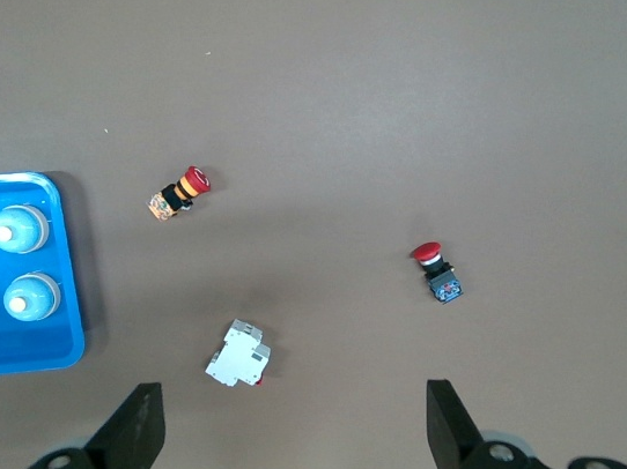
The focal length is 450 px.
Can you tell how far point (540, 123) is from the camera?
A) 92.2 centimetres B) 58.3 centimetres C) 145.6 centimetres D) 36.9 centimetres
B)
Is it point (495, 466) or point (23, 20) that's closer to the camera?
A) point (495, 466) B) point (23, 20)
A)
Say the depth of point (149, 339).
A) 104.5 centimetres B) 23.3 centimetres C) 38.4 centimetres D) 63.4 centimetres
D)
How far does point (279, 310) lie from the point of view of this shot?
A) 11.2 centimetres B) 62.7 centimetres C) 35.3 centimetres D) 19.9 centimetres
B)
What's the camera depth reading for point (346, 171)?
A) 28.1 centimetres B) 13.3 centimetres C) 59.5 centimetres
C)
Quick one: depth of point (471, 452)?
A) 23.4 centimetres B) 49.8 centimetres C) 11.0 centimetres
C)
